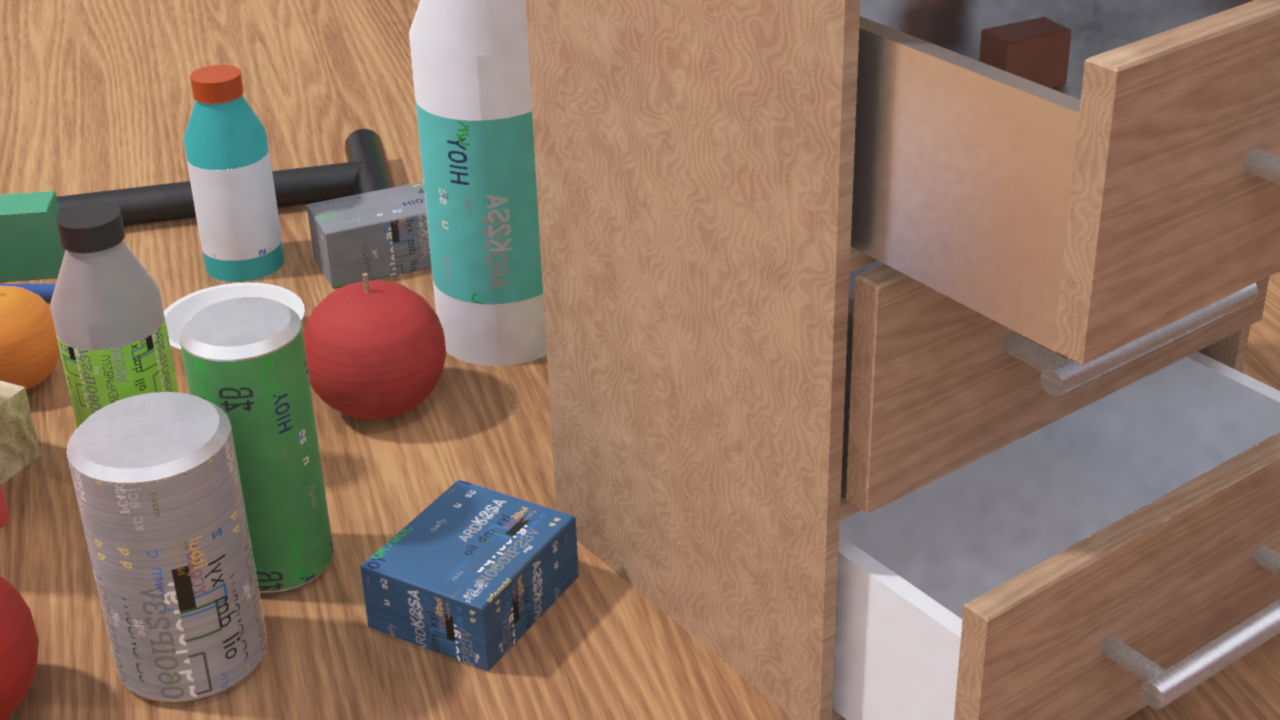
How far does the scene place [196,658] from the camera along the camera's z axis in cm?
74.4

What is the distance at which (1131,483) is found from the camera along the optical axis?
0.865 meters

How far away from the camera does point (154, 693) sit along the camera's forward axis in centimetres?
75.3

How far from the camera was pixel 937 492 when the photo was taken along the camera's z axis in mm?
863

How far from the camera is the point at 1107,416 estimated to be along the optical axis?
34.28 inches

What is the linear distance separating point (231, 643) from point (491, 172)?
0.304m

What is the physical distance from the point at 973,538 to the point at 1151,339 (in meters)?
0.187

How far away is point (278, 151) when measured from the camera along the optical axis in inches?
49.89

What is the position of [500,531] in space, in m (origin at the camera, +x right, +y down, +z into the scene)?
(-0.064, 0.078, 0.800)

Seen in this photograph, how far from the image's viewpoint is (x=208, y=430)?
720mm

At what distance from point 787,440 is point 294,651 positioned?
10.17 inches

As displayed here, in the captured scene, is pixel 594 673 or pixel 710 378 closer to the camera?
pixel 710 378

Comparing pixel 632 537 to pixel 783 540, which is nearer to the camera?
pixel 783 540

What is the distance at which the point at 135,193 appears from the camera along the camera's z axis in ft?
3.783

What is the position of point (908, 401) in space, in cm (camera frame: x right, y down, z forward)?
(10.0, 1.5, 65.4)

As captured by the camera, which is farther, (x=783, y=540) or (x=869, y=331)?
(x=783, y=540)

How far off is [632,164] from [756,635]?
20.6cm
